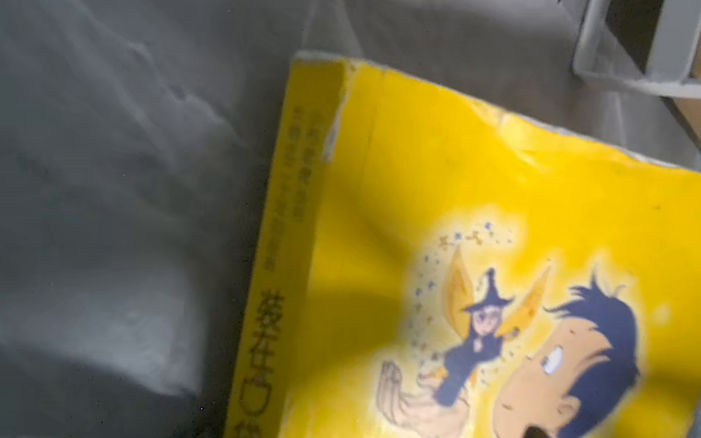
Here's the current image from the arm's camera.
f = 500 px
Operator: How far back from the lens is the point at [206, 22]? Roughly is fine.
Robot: 81 millimeters
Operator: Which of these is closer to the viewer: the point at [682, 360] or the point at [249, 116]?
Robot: the point at [249, 116]
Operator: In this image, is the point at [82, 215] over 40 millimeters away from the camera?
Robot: yep
